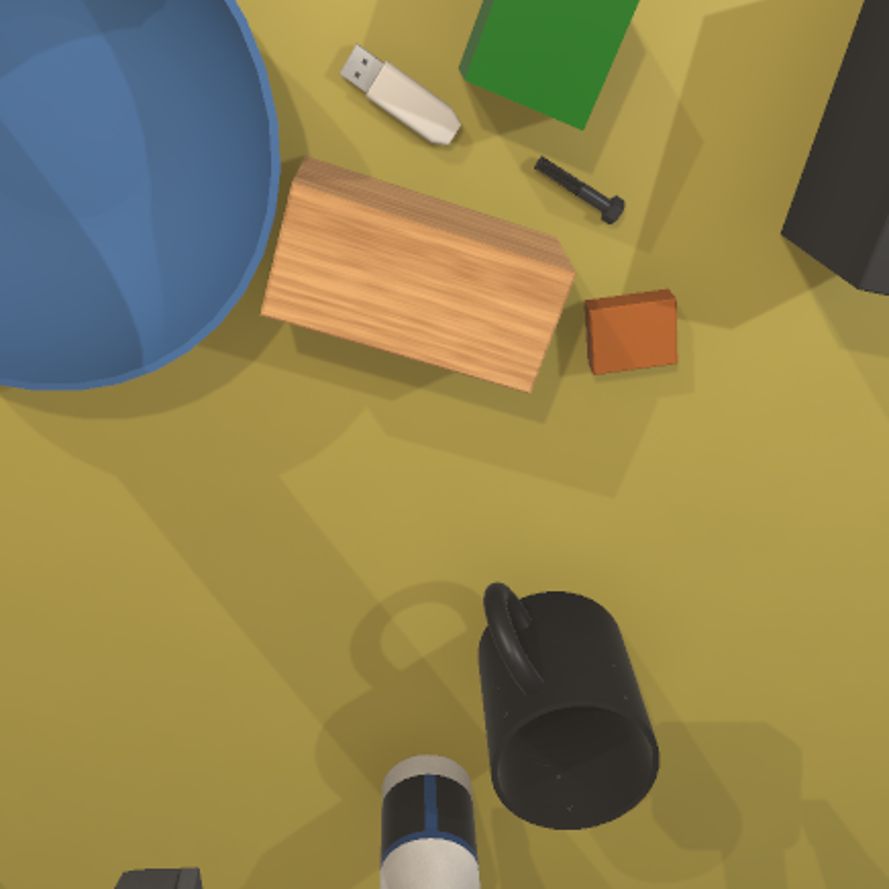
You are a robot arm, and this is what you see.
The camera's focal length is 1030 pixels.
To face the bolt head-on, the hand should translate 5 centimetres right and 2 centimetres up.
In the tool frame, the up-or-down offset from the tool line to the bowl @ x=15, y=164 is 3 centimetres up.
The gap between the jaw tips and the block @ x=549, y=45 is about 30 centimetres.
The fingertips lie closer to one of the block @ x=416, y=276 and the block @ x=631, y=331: the block @ x=416, y=276.
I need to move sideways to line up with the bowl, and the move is 17 centimetres left.
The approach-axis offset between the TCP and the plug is 33 centimetres.
